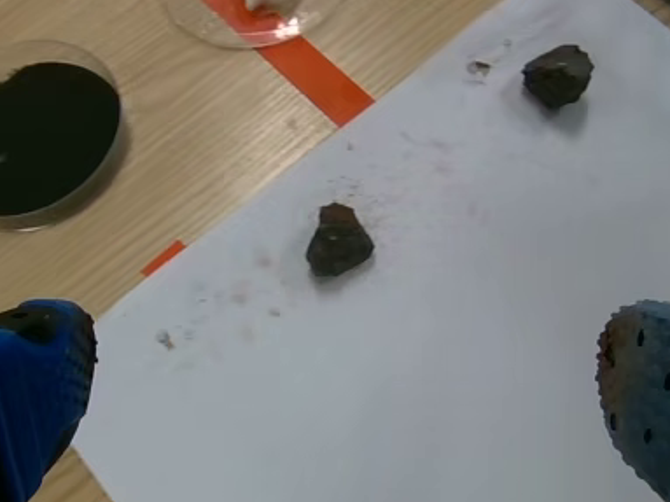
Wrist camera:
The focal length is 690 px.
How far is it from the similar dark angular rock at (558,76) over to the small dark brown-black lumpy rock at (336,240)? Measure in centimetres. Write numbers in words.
Eleven centimetres
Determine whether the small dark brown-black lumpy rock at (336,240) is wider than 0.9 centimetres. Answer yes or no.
Yes
